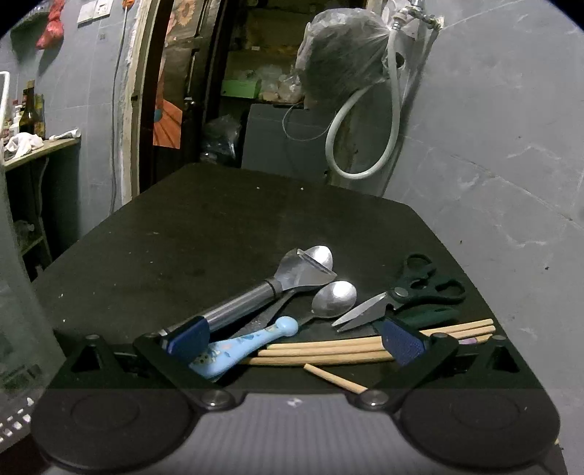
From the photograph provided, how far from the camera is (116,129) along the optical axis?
0.699 meters

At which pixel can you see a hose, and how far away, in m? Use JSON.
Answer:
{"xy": [395, 109], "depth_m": 0.560}

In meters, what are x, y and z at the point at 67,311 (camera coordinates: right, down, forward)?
(-0.177, 0.046, 0.151)

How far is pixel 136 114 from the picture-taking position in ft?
2.341

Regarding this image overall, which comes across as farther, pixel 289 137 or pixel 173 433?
pixel 289 137

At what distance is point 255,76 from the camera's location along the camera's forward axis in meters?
1.671

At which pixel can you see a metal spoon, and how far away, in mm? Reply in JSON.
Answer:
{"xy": [334, 298], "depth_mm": 208}

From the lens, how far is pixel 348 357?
17.2cm

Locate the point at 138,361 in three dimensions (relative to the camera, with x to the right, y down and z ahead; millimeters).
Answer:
(-51, 35, 71)

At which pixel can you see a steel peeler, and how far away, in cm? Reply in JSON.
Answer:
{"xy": [270, 289], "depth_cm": 20.0}

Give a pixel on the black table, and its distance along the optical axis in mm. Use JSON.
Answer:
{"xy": [204, 234], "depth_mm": 288}

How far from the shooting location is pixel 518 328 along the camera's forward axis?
21.1 cm

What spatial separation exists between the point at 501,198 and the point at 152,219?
443 millimetres

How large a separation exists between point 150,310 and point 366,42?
63.1 centimetres

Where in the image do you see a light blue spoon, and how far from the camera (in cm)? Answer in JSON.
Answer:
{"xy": [243, 347], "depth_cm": 15.7}

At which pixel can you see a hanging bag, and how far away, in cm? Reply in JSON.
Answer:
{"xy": [343, 55], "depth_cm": 46.8}

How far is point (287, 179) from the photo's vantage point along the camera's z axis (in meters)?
0.523

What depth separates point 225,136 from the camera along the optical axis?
1.630 metres

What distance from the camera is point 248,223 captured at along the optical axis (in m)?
0.328

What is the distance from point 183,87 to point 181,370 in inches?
66.72

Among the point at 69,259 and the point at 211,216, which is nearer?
the point at 69,259

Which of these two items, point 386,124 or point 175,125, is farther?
point 175,125

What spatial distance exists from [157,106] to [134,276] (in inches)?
64.10
